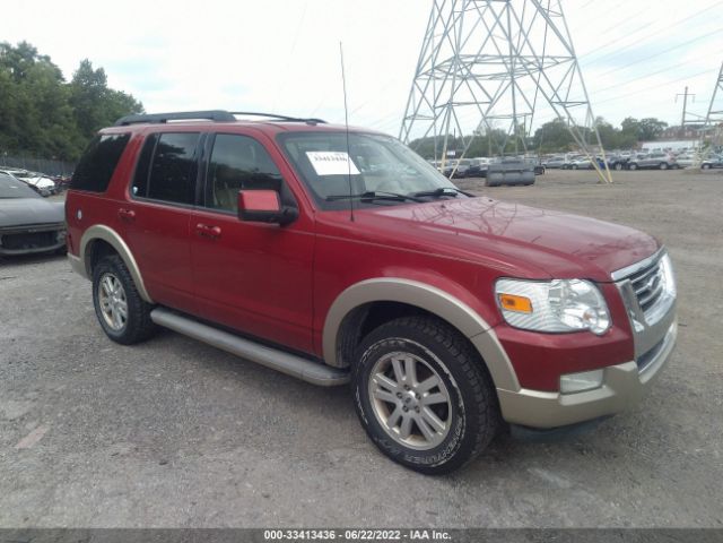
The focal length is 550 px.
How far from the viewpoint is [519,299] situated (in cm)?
253

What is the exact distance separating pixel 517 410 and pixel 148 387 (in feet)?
8.89

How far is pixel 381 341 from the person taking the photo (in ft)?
9.83

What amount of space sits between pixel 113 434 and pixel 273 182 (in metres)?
1.83

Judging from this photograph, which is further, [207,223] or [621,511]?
[207,223]

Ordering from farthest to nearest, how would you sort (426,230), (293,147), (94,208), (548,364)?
(94,208), (293,147), (426,230), (548,364)

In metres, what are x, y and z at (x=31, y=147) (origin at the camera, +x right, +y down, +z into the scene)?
(-31.70, -11.87, 53.12)

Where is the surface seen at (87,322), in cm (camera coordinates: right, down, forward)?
(-273, 51, 552)

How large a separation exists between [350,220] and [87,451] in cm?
202

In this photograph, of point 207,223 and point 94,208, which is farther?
point 94,208

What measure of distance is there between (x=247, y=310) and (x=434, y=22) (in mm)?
29031

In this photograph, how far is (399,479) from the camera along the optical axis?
115 inches

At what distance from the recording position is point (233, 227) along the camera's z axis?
3.65 meters

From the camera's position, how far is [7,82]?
47.7 metres

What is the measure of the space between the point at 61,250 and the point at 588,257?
8.63 meters

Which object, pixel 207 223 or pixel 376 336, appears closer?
pixel 376 336

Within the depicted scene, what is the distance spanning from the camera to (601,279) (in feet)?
8.48

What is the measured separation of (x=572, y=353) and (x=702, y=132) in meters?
47.4

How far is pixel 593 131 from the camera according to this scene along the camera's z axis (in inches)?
1224

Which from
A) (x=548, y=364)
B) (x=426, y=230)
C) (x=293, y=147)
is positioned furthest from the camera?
(x=293, y=147)

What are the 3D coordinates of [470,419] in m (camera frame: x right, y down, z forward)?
(0.53, 0.72, 2.69)

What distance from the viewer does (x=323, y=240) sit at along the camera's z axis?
3189 millimetres

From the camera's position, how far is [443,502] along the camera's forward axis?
2.74m
